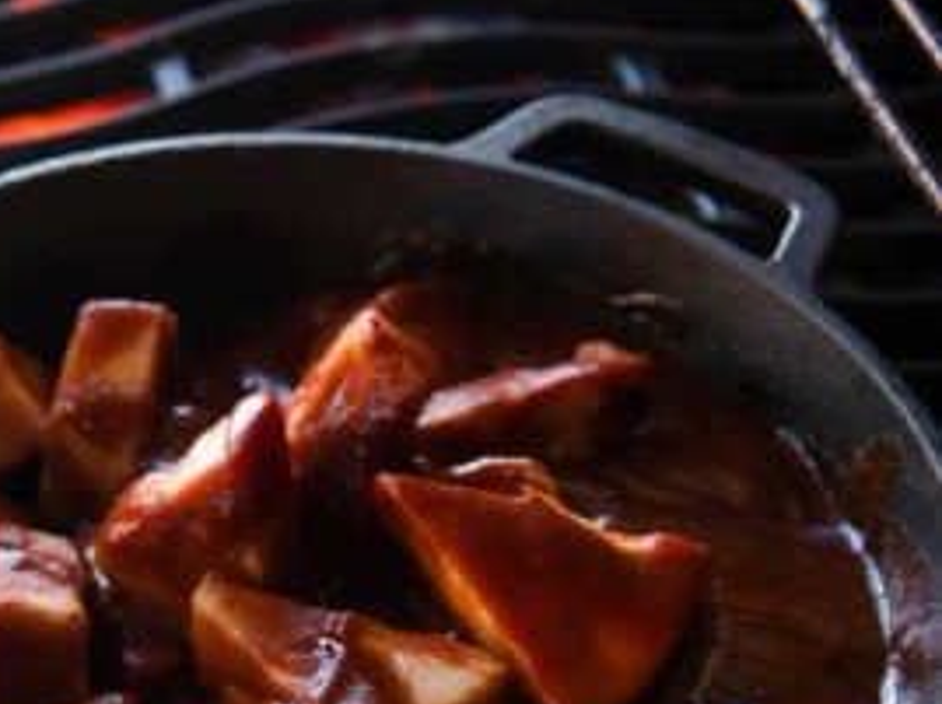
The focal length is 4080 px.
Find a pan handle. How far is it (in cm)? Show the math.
Pixel: (702, 173)
Endpoints: (502, 117), (831, 232)
Apparent size = √((831 - 502)² + (232 - 117)²) = 349 px
Real size ≈ 5.8 cm
Distance = focal length · real size / apparent size = 4080 · 5.8 / 349 = 67.8 cm
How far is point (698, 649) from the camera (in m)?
0.620
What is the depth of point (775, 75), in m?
0.765
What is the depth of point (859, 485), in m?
0.640
